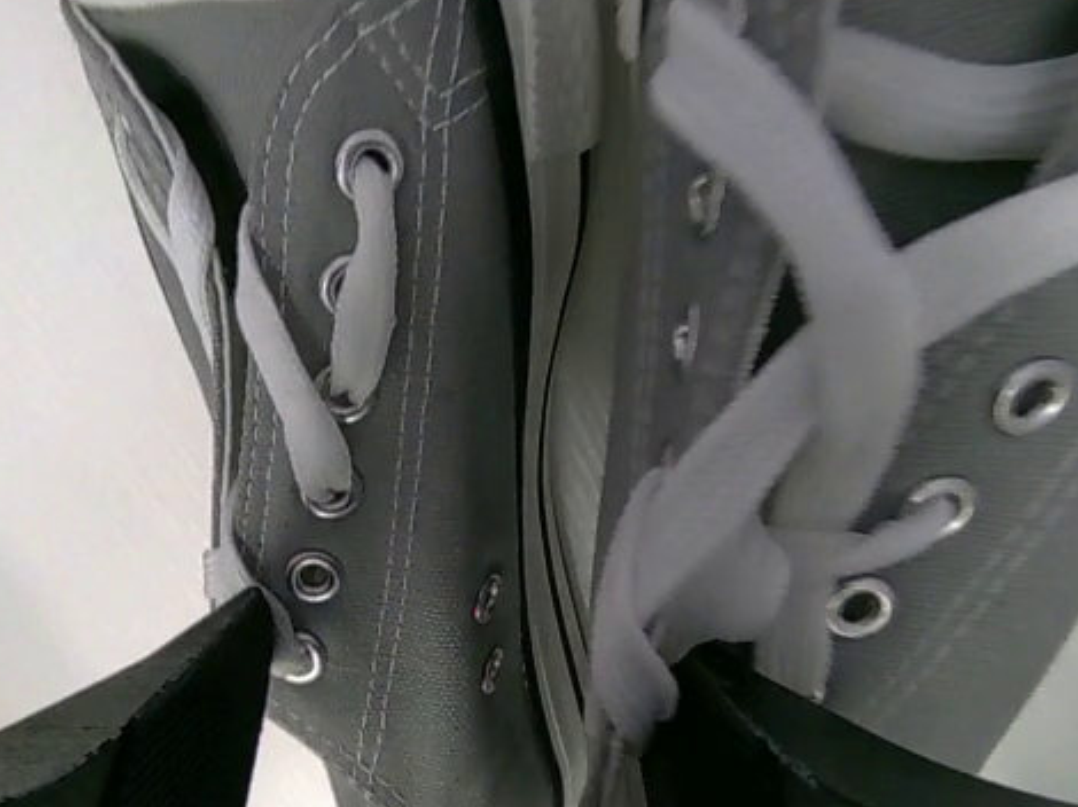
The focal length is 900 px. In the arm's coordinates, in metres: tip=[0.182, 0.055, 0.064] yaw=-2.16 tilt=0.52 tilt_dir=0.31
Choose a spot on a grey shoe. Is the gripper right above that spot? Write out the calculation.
Grey shoe: pixel (345, 120)
Spot straight below the gripper: (445, 605)
Error right in the image ≈ -0.015 m
Error up in the image ≈ 0.074 m
Image right, in the arm's axes = (cos(yaw), sin(yaw)) = (cos(-2.16), sin(-2.16)) = (-0.556, -0.831)
Image up, in the arm's axes = (-sin(yaw), cos(yaw)) = (0.831, -0.556)
Move = error right × image right + error up × image up = -0.015 × (-0.556, -0.831) + 0.074 × (0.831, -0.556) = (0.070, -0.029) m
Target = tip + move = (0.182, 0.055) + (0.070, -0.029) = (0.252, 0.026) m
Length of the move = √(0.070² + (-0.029)²) = 0.076 m
Lined up (within 0.02 m)? 0.076 ≥ 0.02, so no
